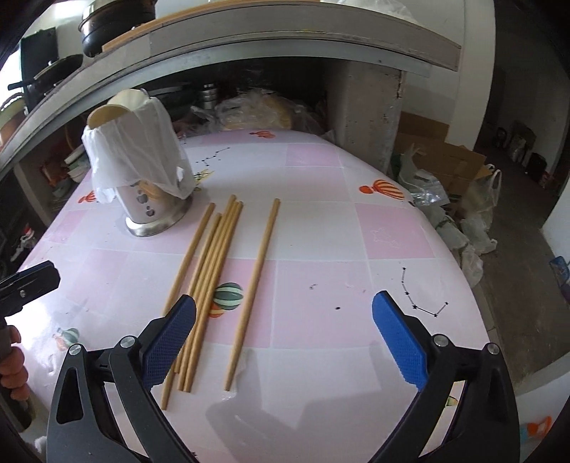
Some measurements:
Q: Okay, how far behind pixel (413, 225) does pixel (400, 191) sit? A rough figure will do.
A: Close to 72 mm.
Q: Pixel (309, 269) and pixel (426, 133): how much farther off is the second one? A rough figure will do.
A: I'd say 618 mm.
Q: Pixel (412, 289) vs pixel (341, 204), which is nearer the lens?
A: Pixel (412, 289) sits closer.
